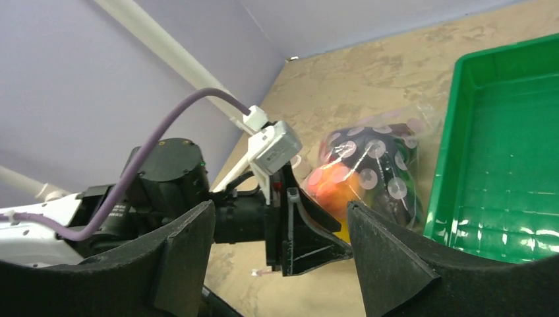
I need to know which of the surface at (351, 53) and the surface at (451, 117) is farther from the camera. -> The surface at (351, 53).
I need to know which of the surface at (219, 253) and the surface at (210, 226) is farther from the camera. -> The surface at (219, 253).
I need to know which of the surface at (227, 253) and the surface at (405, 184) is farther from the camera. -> The surface at (227, 253).
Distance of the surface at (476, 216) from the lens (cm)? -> Around 36.5cm.
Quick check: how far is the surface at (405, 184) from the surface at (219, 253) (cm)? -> Around 44.3cm.
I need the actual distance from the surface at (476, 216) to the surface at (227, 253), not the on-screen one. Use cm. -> Around 46.8cm.
